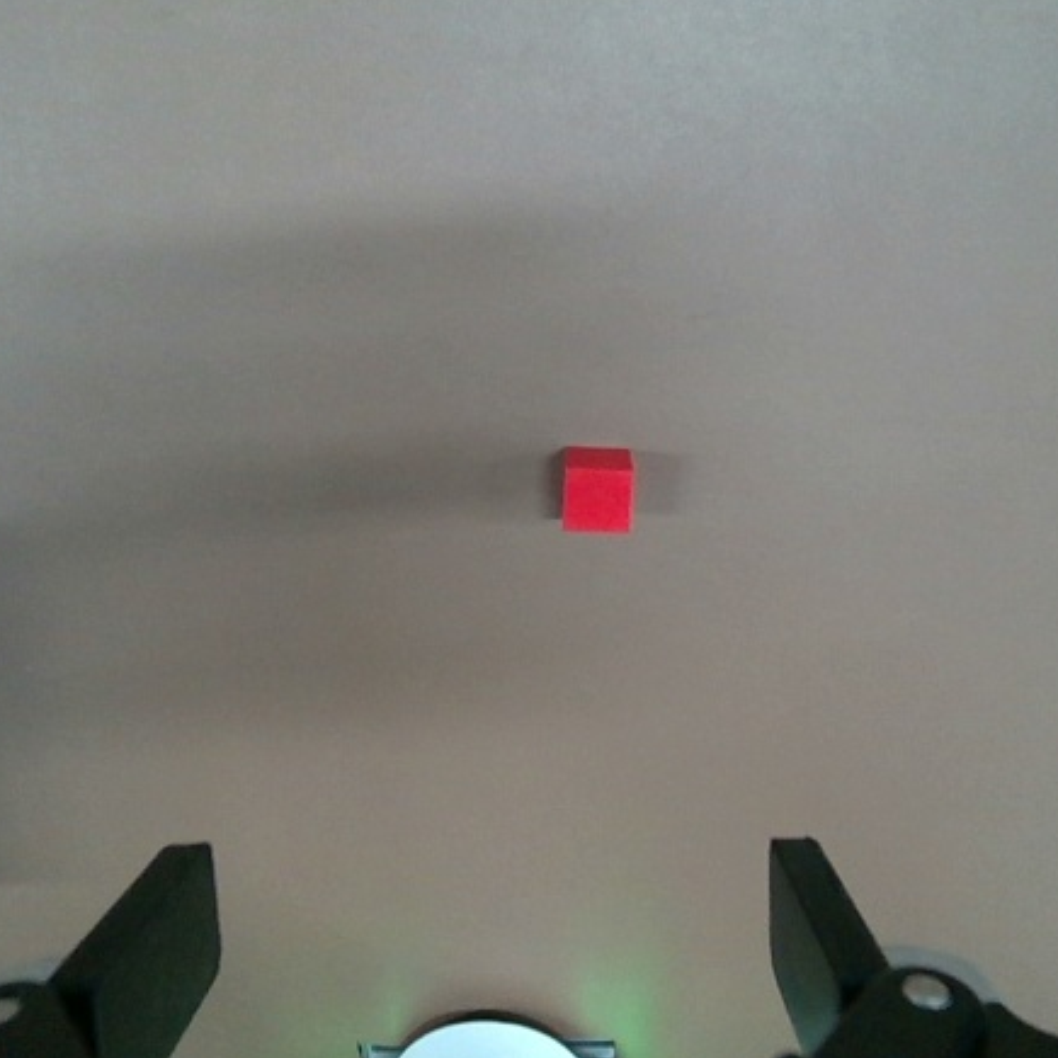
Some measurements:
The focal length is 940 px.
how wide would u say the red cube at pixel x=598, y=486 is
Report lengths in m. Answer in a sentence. It's about 0.036 m across.
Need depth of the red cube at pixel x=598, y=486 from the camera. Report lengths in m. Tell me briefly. 0.477 m, roughly.
